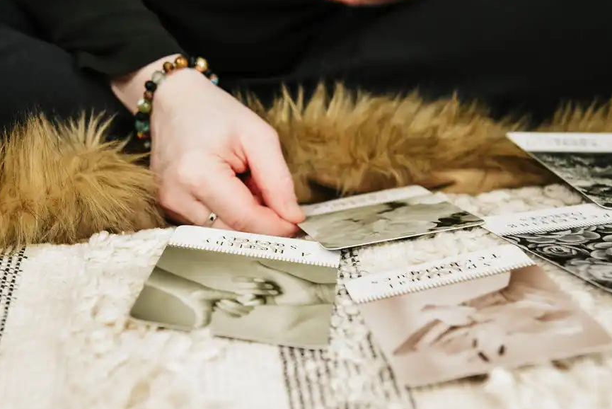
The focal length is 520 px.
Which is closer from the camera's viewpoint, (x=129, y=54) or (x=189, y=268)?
(x=189, y=268)

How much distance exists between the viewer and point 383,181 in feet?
1.87

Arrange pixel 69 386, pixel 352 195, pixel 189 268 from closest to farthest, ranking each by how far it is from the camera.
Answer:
pixel 69 386 < pixel 189 268 < pixel 352 195

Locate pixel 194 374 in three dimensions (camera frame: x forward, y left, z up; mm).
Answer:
(330, 70, -107)

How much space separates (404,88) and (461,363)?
1.44 ft

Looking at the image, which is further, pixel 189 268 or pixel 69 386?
pixel 189 268

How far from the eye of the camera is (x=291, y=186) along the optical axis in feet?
1.63

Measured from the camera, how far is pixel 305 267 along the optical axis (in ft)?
1.40

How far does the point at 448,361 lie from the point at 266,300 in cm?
13

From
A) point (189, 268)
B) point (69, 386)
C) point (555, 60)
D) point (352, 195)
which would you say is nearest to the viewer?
point (69, 386)

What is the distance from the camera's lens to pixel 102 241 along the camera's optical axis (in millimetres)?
460

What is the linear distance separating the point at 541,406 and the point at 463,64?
1.57 feet

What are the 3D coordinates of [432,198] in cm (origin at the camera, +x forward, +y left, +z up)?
(54, -13, 1)

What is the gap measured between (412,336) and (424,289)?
0.05 metres

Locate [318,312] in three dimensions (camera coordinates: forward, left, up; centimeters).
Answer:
(38, -1, -8)

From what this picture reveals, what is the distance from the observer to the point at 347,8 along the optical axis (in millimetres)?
769

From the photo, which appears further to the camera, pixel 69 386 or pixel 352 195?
pixel 352 195

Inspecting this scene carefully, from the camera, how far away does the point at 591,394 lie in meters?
0.31

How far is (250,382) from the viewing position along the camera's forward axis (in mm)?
328

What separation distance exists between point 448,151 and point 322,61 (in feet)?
0.78

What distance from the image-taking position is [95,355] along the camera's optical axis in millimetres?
343

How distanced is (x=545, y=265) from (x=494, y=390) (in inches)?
5.9

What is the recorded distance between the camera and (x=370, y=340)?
0.36 metres
